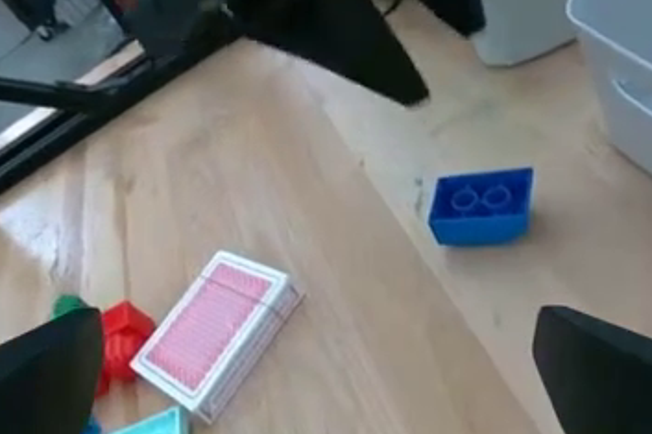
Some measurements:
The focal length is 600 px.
- depth of the blue block at column 481, row 213
[centimetres] Reply in plain English.
- About 30.0 cm from the camera.
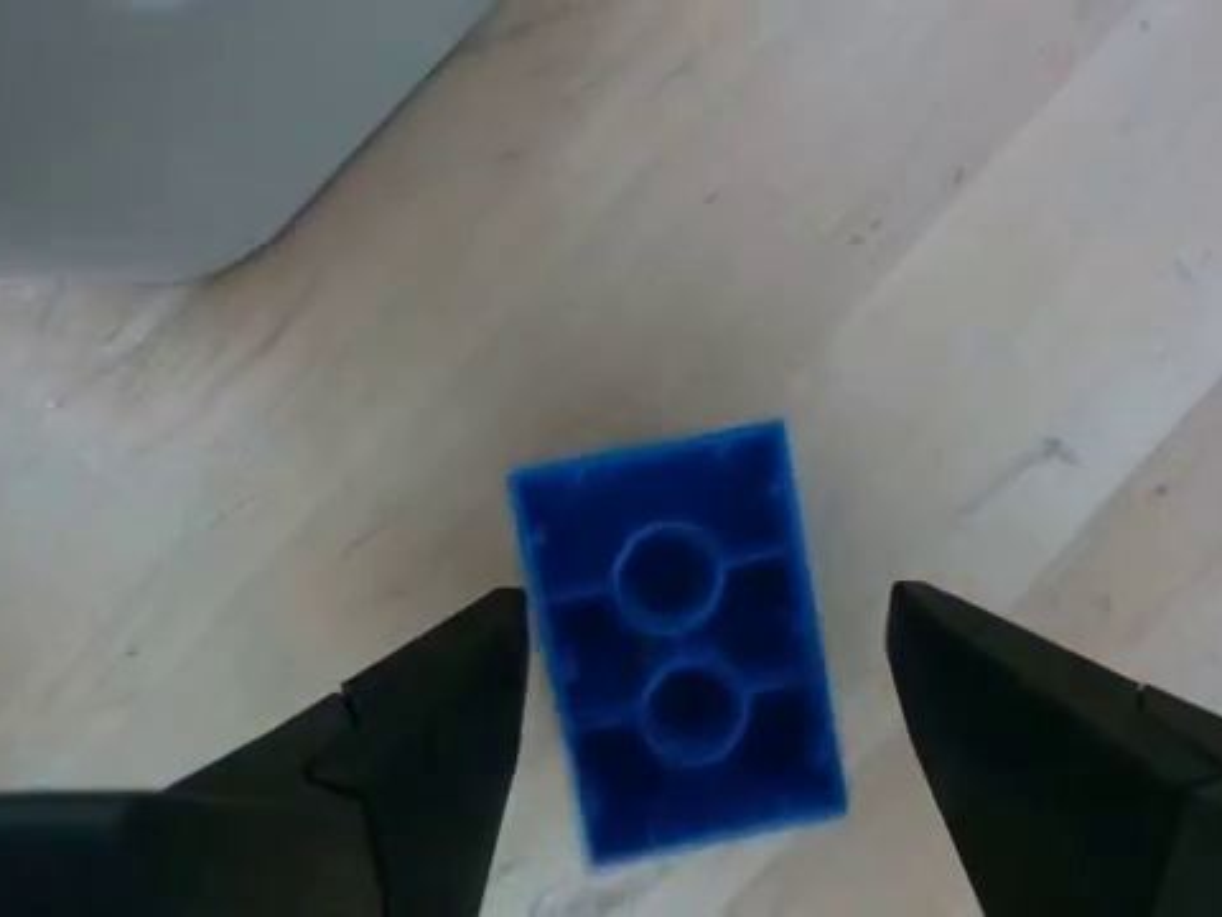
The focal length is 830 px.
- depth of the blue block at column 658, row 523
[centimetres] Reply in plain English.
- About 9.5 cm from the camera.
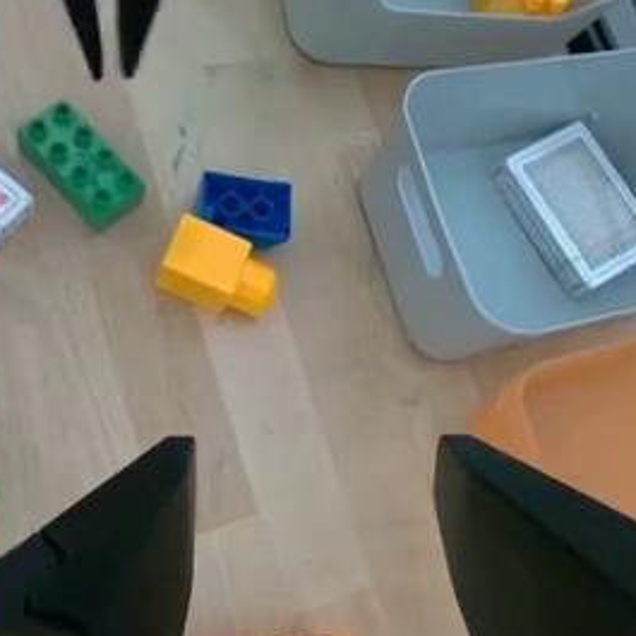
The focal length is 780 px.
- depth of the green block at column 61, row 145
[centimetres] Reply in plain English.
- About 38.9 cm from the camera.
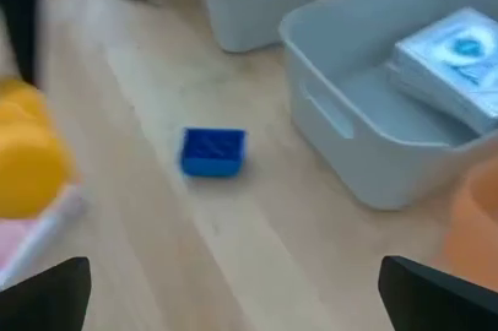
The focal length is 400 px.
- depth of the blue block at column 214, row 146
[centimetres] Reply in plain English.
- About 30.0 cm from the camera.
